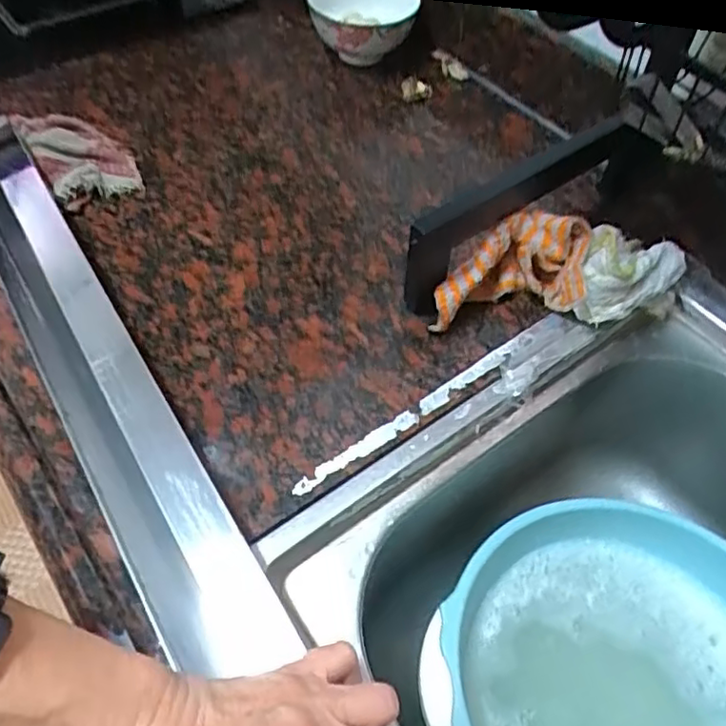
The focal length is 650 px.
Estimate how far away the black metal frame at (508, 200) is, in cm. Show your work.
Endpoints: (404, 302), (618, 115)
True size ≈ 22.7 cm
Size in pixels = √((618 - 404)² + (302 - 115)²) = 284 px
Depth = focal length × true size / size in pixels = 650 × 22.7 / 284 = 52.0 cm
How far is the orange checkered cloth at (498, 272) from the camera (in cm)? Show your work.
Endpoints: (429, 330), (589, 224)
True size ≈ 15.0 cm
Size in pixels = √((589 - 429)² + (330 - 224)²) = 192 px
Depth = focal length × true size / size in pixels = 650 × 15.0 / 192 = 50.8 cm
